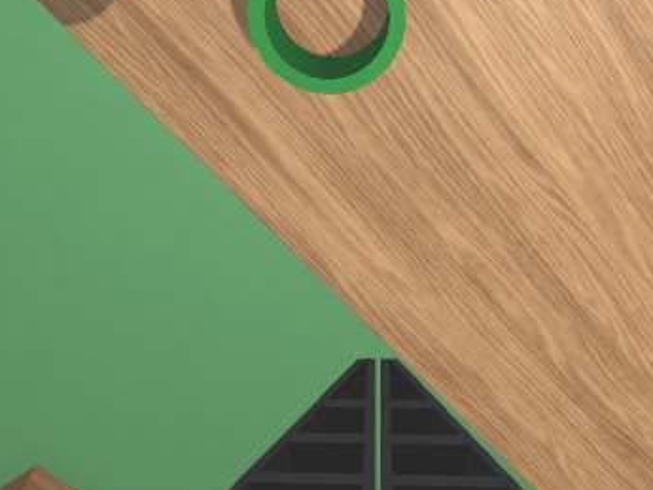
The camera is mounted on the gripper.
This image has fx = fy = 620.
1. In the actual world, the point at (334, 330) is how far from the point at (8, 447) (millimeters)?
1094 millimetres
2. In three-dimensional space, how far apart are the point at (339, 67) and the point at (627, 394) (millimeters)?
415 millimetres
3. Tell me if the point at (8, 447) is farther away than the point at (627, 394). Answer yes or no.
yes
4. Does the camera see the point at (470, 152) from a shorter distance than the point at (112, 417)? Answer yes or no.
yes
